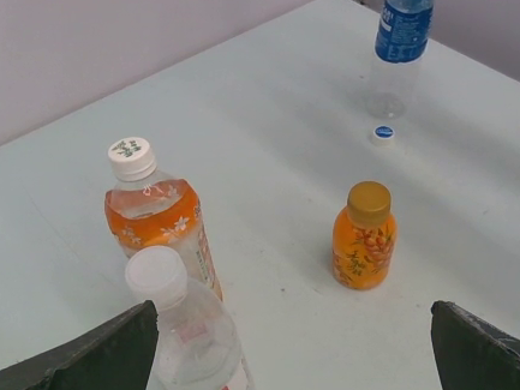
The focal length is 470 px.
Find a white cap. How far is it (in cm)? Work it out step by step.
Pixel: (132, 157)
Edges: (125, 138), (139, 179)
Apparent span = sqrt((139 - 125)**2 + (179 - 138)**2) = 43 px
True span ~ 3.1 cm
Depth = focal length * true span / apparent span = 470 * 3.1 / 43 = 33.9 cm
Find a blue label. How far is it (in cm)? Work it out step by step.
Pixel: (402, 36)
Edges: (397, 62), (407, 13)
Apparent span = sqrt((407 - 397)**2 + (62 - 13)**2) = 50 px
True span ~ 6.1 cm
Depth = focal length * true span / apparent span = 470 * 6.1 / 50 = 57.3 cm
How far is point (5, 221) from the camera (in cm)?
57.4
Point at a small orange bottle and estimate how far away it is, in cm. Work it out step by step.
Pixel: (364, 226)
Edges: (333, 235), (396, 235)
Apparent span = 396 - 333 = 63 px
True span ~ 6.1 cm
Depth = focal length * true span / apparent span = 470 * 6.1 / 63 = 45.5 cm
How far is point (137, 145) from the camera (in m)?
0.322
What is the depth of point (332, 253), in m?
0.536
